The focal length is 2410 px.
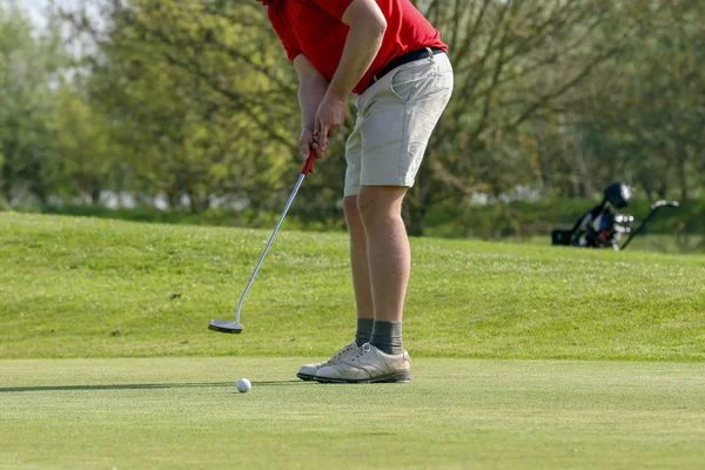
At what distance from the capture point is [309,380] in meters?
11.0

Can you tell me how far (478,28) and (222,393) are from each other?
40.8 meters

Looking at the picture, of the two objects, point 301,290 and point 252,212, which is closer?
point 301,290

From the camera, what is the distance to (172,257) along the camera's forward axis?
1077 inches

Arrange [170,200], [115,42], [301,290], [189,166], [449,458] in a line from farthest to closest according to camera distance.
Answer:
[170,200] > [189,166] > [115,42] > [301,290] > [449,458]

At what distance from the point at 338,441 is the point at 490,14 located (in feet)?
146

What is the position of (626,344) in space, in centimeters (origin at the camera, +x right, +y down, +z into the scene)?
(196, 79, 1725)

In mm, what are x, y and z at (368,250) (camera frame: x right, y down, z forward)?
(72, 72, 10914)

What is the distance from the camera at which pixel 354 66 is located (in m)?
10.6

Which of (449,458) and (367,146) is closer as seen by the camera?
(449,458)

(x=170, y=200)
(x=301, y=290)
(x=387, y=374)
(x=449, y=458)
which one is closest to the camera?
(x=449, y=458)

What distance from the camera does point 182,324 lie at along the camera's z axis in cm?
2139

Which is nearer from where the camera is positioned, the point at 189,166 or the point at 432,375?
the point at 432,375

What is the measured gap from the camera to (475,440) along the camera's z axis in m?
6.21

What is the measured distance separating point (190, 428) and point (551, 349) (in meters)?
10.3

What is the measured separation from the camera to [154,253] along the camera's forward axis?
1089 inches

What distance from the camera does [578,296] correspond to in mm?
21578

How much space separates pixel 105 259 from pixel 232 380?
53.8 feet

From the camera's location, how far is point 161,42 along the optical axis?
160 ft

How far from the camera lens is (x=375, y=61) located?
10.9 metres

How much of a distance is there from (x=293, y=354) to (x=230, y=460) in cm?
1104

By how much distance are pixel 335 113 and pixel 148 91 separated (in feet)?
198

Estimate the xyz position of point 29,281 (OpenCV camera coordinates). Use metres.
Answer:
(-3.40, 0.49, 25.44)
